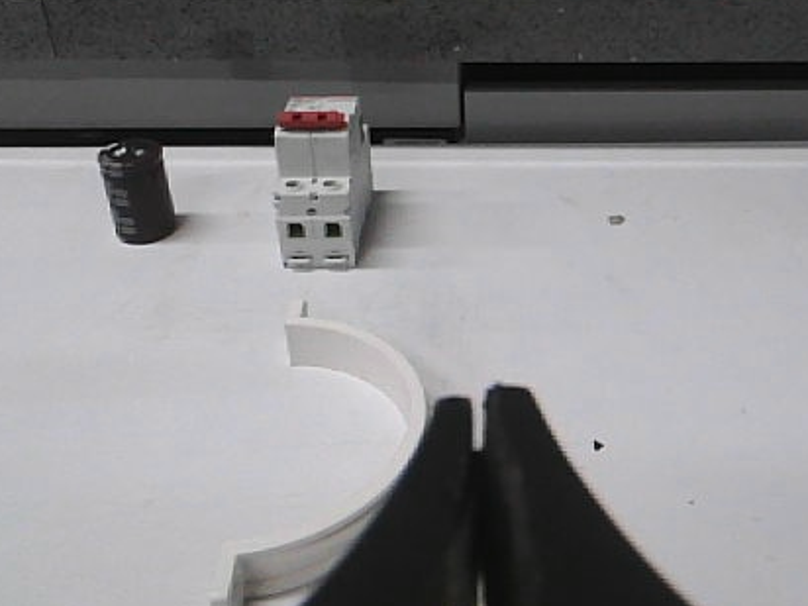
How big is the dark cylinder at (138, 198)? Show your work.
Actual size ≈ 5.2 cm
Edges: (127, 140), (147, 242)
Size in the image = √((147 - 127)² + (242 - 140)²) = 104 px
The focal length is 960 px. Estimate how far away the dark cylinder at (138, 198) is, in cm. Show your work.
Distance = focal length · actual size / size in the image = 960 · 5.2 / 104 = 48.0 cm
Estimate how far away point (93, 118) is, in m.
0.59
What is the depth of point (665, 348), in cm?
41.2
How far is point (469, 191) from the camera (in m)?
0.54
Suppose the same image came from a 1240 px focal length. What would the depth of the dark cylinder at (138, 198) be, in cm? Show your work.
Distance = focal length · actual size / size in the image = 1240 · 5.2 / 104 = 62.0 cm
